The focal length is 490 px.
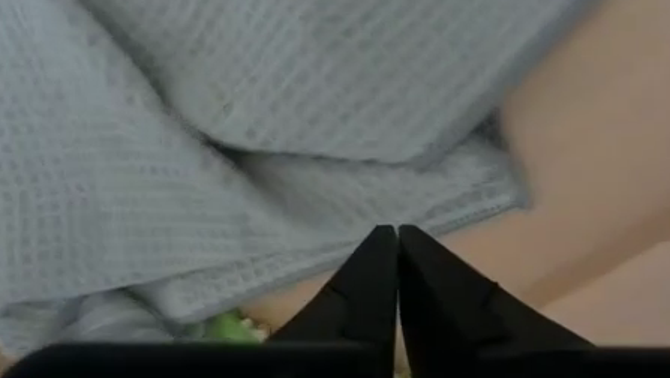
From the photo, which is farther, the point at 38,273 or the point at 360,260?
the point at 38,273

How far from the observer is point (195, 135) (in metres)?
0.190

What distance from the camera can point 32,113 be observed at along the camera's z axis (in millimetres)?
215

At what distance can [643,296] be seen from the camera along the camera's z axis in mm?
207

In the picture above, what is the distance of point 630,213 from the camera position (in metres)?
0.193

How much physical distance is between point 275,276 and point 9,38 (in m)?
0.158

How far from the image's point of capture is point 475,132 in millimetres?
172

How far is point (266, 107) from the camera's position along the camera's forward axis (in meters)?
0.182

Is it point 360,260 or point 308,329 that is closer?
point 308,329

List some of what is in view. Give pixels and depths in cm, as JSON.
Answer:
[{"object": "grey towel", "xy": [279, 89], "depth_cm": 18.0}]

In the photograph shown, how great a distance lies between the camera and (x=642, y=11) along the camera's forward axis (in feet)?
0.526

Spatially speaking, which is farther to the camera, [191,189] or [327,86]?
[191,189]

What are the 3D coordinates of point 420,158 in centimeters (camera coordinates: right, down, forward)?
(3.1, -1.1, 17.3)

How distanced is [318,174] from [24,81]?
0.450 feet

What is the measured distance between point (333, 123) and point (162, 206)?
8.6cm

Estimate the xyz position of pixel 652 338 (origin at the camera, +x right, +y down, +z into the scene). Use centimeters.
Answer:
(14.5, 6.8, 21.5)

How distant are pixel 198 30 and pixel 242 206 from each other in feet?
0.234

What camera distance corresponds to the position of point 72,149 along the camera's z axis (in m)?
0.207
